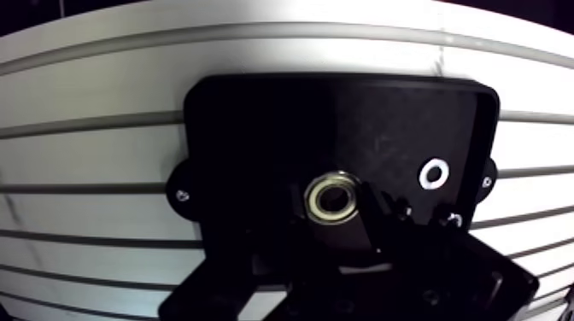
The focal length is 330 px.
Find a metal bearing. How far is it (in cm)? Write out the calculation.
Position in the image: (339, 181)
Endpoints: (305, 198), (356, 198)
Apparent size = 356 − 305 = 51 px
Actual size ≈ 2.8 cm
Distance = focal length × actual size / apparent size = 330 × 2.8 / 51 = 18.1 cm
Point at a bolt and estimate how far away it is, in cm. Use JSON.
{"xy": [182, 195], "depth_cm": 20.7}
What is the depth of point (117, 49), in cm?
17.8
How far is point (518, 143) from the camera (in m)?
0.209
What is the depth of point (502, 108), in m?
0.197
